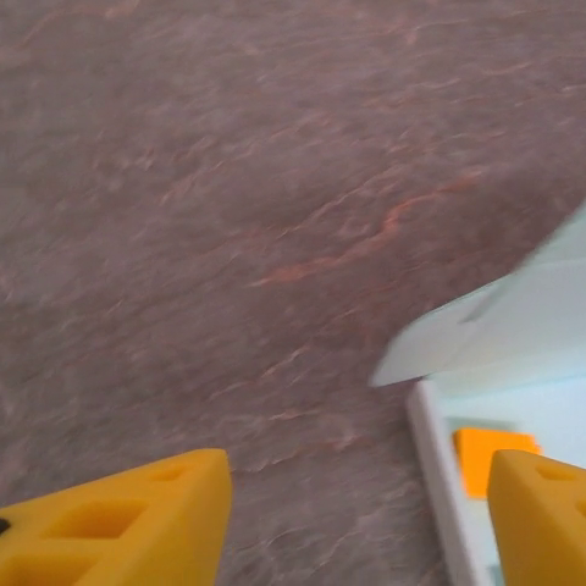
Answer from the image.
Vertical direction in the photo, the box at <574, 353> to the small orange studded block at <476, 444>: down.
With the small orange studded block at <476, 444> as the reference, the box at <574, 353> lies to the right in the picture.
